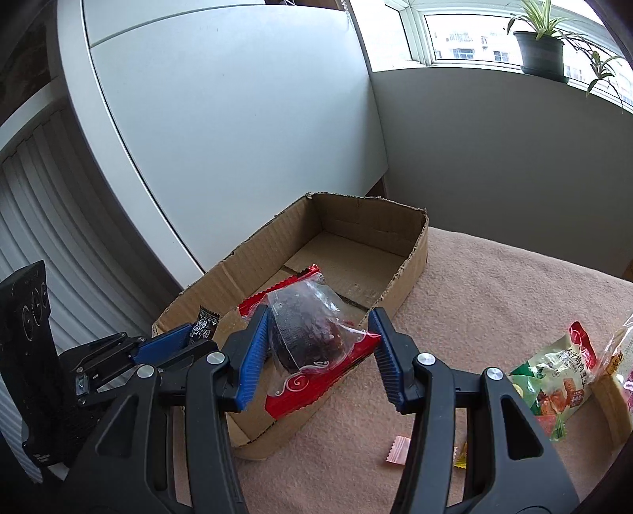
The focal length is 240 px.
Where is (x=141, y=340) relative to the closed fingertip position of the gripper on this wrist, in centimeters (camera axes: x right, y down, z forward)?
(-13.3, 3.2, 0.9)

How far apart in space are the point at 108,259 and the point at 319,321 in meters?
0.400

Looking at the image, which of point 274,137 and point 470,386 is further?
point 274,137

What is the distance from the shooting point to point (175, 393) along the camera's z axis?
6.2 cm

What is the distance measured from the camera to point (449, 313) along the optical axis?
19.2 cm

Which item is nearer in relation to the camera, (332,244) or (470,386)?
(470,386)

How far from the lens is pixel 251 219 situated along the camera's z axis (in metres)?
0.370

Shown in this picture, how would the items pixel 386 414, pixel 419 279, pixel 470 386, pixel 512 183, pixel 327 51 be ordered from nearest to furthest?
1. pixel 470 386
2. pixel 386 414
3. pixel 419 279
4. pixel 327 51
5. pixel 512 183

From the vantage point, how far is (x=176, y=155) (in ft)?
0.826

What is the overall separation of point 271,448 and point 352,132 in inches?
23.44

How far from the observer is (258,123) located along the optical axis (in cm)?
33.7

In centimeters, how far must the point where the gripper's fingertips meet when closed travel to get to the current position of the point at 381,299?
4.8

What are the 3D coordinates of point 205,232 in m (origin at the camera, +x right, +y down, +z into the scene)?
(-0.155, -0.024, 0.313)

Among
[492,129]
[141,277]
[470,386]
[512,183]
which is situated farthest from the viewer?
[512,183]

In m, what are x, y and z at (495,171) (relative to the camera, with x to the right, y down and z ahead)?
(0.474, -0.209, 0.498)

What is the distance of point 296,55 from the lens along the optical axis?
348 millimetres

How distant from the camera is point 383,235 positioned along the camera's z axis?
0.863ft

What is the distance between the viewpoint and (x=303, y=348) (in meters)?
0.092

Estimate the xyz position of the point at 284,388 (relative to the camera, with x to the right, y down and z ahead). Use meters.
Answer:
(-0.013, 0.054, 0.084)

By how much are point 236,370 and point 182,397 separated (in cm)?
2.3

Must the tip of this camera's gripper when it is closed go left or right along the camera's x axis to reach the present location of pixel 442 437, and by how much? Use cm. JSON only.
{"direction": "right", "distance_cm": 3.1}

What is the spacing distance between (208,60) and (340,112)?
1.055ft

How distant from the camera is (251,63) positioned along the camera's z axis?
0.950 feet

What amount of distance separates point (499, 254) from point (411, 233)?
11.1cm

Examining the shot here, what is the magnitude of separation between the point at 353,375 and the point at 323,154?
1.365 ft

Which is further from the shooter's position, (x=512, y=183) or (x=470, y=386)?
(x=512, y=183)

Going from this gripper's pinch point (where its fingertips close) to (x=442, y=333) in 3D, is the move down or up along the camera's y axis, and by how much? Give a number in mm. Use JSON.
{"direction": "down", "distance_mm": 35}
